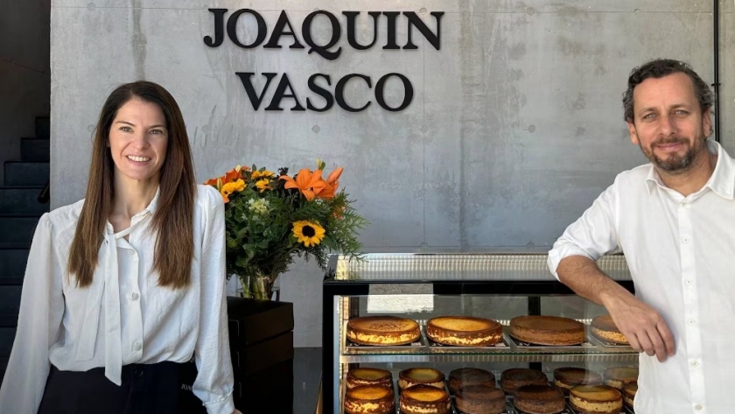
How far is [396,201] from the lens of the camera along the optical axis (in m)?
4.38

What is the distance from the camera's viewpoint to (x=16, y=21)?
6613 millimetres

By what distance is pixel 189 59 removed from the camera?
432 centimetres

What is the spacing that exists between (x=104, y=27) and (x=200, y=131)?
97 centimetres

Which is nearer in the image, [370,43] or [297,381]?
[297,381]

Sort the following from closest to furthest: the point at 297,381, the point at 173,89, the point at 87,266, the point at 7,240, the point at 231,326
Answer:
1. the point at 87,266
2. the point at 231,326
3. the point at 297,381
4. the point at 173,89
5. the point at 7,240

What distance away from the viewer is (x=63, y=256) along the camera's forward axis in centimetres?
157

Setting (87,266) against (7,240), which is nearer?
(87,266)

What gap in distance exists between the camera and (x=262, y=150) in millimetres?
4363

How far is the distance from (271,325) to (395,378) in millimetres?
586

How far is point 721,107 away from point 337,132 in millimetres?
2742

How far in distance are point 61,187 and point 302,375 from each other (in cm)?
278

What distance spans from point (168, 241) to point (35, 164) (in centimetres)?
504

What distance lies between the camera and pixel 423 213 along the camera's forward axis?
4379 millimetres

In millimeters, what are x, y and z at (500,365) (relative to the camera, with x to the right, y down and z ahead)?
(504, 598, 2320)

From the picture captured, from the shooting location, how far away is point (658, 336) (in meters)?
1.59

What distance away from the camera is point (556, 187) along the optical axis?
4.39m

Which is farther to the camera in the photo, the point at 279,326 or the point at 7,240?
the point at 7,240

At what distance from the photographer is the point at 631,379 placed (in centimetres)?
224

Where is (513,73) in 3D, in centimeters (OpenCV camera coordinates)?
(104, -95, 437)

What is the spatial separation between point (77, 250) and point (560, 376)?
1.73 metres

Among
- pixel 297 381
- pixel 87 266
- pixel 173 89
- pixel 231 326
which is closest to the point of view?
pixel 87 266

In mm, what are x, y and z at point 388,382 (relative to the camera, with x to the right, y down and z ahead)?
(81, 663, 2330)
